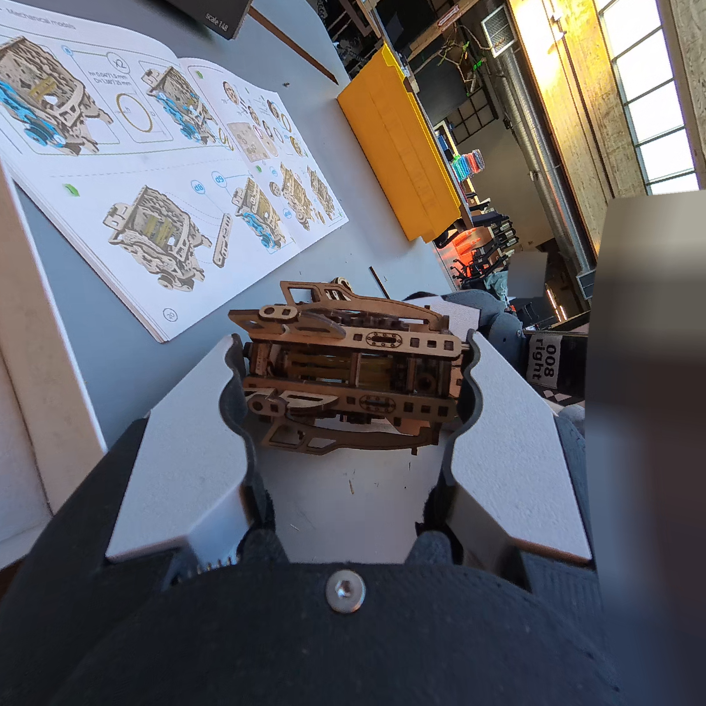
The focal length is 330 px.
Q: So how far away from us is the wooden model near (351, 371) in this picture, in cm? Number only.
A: 12.7
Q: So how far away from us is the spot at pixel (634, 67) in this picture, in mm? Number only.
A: 4690
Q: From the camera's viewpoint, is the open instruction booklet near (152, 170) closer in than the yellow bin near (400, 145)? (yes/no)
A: yes
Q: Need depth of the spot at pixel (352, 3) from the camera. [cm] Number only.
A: 272.2
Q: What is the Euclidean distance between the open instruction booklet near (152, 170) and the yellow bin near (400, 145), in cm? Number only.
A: 50.4
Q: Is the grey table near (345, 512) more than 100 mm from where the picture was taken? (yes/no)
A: yes
